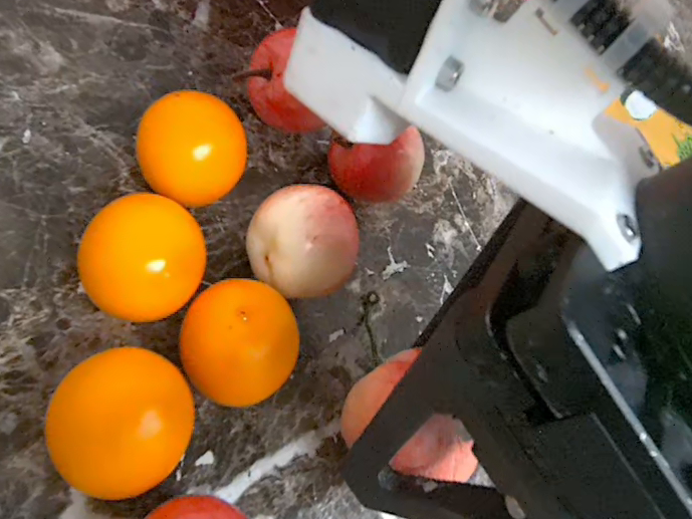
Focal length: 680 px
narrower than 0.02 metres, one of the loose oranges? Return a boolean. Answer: false
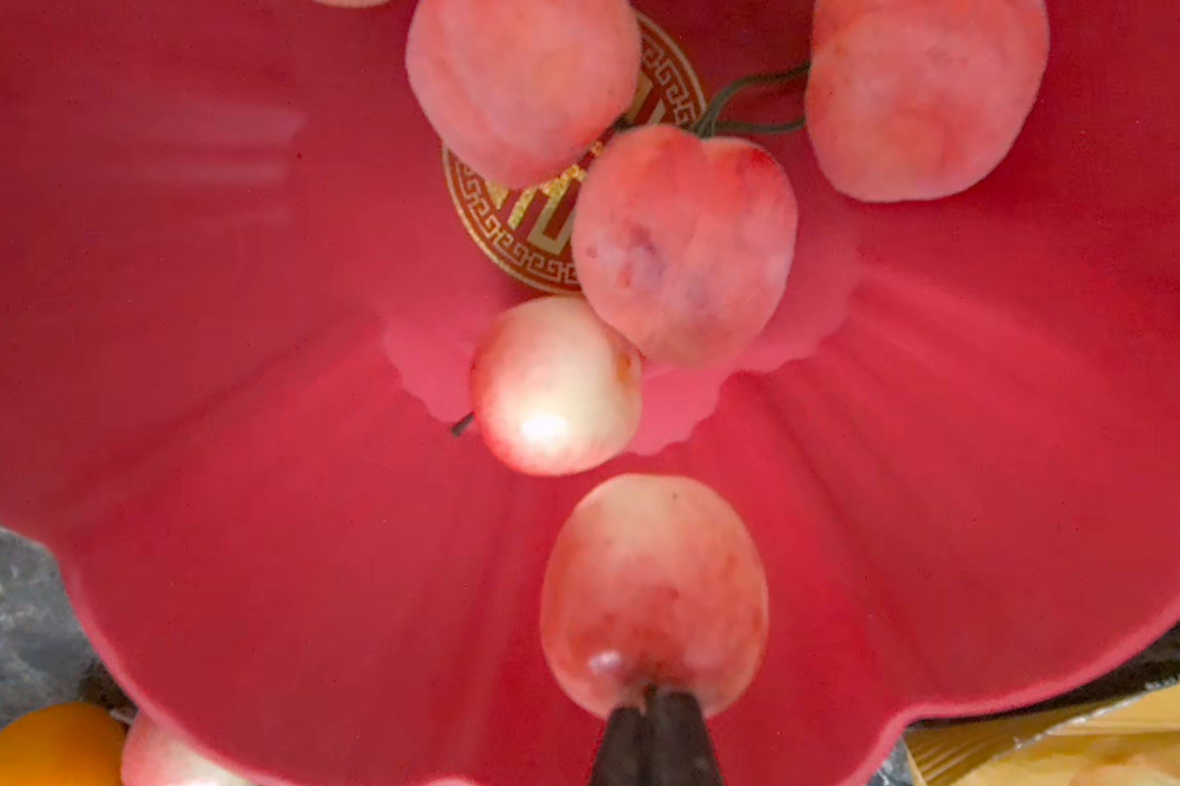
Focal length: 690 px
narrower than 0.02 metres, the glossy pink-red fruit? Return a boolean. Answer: false
